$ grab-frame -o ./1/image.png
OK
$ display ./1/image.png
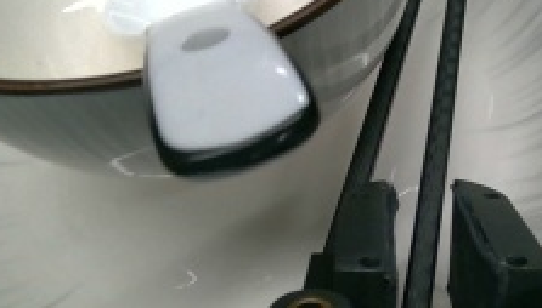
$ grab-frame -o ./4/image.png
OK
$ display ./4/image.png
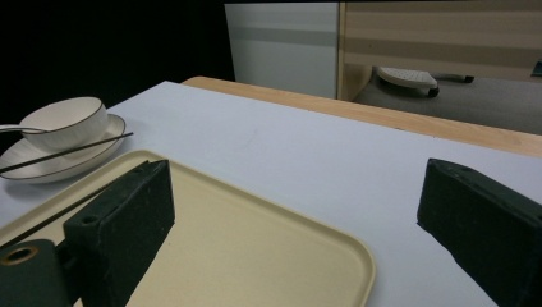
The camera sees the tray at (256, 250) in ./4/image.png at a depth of 27 cm.
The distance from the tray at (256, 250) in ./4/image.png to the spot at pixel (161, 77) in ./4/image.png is 131 cm.
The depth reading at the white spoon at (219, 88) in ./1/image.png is 6 cm.
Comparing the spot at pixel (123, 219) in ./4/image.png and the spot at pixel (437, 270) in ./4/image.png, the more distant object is the spot at pixel (437, 270) in ./4/image.png.
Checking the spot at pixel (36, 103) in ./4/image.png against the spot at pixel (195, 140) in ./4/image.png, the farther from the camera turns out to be the spot at pixel (36, 103) in ./4/image.png.
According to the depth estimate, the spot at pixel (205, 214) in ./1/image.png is 15 cm from the camera.
